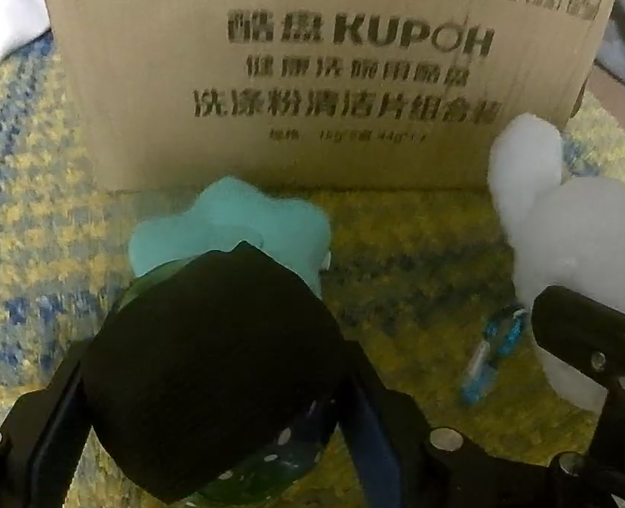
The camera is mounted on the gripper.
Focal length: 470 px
The distance from the camera to the point at x=395, y=475 comes out to 7.2 cm.
The range from the camera to the point at x=525, y=38 is 16.0 cm.
By my estimate, the point at x=297, y=158 is 20.6 cm from the camera.
In camera coordinates, the point at x=17, y=115 has a depth of 25.0 cm.
The point at x=472, y=217 is at a depth of 22.7 cm.
Seen from the camera, the point at x=175, y=426 lies at a depth of 7.5 cm.
The point at x=375, y=20 lies at roughly 15.2 cm from the camera.
distance from the point at x=375, y=20 to the point at x=395, y=475 is roughly 14.4 cm
